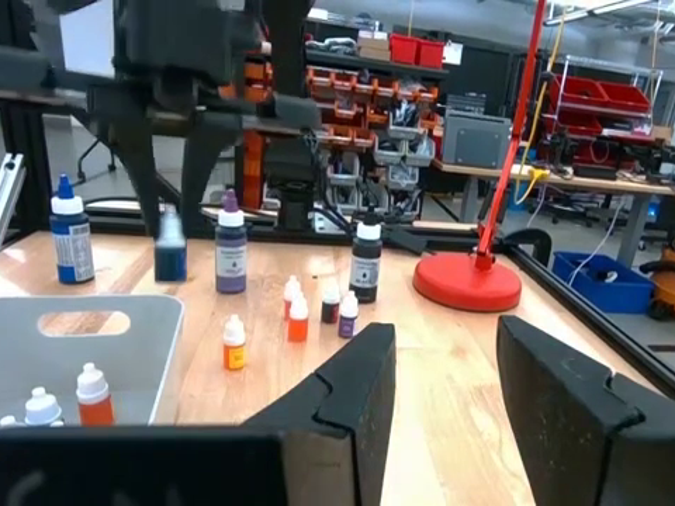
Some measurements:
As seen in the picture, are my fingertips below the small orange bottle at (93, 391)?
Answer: No.
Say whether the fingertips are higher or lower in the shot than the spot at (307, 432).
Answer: Higher.
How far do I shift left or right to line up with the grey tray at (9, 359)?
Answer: 29.0cm left.
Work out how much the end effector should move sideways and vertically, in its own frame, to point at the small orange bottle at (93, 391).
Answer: 21.4cm left, 13.0cm down.
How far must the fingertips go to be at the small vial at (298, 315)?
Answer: 35.5cm.
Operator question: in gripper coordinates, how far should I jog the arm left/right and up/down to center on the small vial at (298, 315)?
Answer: 11.3cm left, 15.3cm down.
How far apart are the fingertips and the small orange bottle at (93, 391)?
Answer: 29.2cm.
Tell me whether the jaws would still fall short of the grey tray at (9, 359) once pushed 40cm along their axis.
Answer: No.
